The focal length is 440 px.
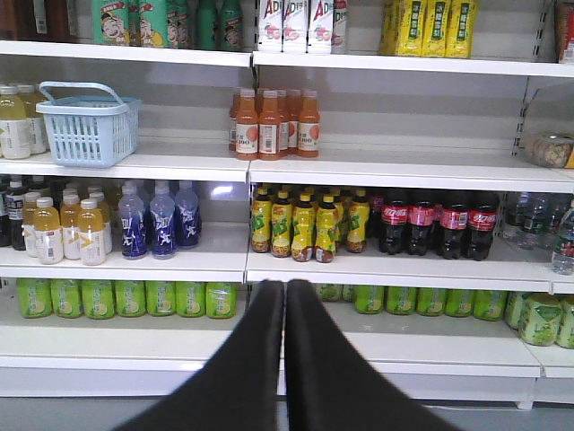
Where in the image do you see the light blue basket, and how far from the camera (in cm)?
(85, 135), 109.3 cm

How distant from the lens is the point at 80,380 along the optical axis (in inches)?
51.62

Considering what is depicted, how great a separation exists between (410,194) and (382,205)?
0.300ft

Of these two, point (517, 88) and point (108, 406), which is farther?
point (517, 88)

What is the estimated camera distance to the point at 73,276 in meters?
1.25

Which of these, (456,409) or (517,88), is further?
(517,88)

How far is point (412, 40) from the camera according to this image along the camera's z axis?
3.810 ft

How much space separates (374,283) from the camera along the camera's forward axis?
1288 millimetres

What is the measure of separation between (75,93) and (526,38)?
1.42m

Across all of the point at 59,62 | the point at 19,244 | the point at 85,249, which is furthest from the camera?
the point at 59,62

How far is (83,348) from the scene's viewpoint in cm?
130.9

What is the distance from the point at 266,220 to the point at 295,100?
376 millimetres

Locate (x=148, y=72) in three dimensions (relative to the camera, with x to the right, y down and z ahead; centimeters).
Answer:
(-43.4, -41.3, 142.6)

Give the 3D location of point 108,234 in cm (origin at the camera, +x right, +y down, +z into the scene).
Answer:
(-51.0, 9.5, 130.1)

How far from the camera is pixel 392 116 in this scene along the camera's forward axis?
1.49 m

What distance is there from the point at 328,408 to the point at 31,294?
62.32 inches

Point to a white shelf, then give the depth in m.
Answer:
(180, 162), 1.234 m

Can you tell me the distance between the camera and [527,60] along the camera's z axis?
1.41 metres

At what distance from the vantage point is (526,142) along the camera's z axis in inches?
59.27
